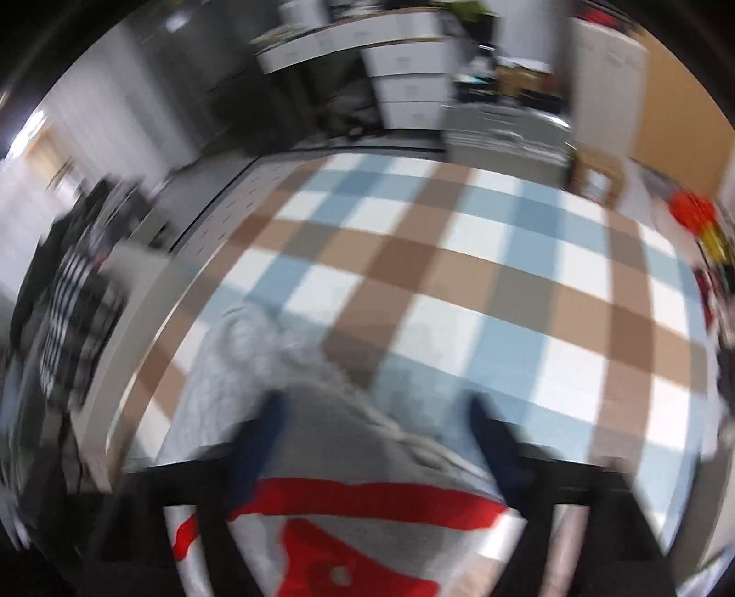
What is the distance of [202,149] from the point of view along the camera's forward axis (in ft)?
5.372

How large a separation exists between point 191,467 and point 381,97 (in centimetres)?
140.1

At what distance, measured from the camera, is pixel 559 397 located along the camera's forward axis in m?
0.183

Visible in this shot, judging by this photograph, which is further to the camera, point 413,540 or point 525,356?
point 525,356

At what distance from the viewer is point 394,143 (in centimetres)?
121.7

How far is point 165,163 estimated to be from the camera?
1.768 m

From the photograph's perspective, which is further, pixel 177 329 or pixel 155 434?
pixel 177 329

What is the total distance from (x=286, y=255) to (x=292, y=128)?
1.525 meters

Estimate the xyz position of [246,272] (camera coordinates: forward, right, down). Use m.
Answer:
(0.324, -0.162, -0.056)

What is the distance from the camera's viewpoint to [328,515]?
14.0 centimetres

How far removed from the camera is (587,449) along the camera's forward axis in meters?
0.155

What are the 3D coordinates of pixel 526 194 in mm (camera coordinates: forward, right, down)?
(301, 189, -156)

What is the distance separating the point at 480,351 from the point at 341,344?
118mm

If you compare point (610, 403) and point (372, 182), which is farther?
point (372, 182)

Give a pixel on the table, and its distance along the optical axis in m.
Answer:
(459, 285), 0.253 m

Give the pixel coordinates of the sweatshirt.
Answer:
(331,427)

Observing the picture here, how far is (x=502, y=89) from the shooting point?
0.631 meters

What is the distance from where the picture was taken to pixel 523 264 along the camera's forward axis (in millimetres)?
251

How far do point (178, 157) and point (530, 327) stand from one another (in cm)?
276.3
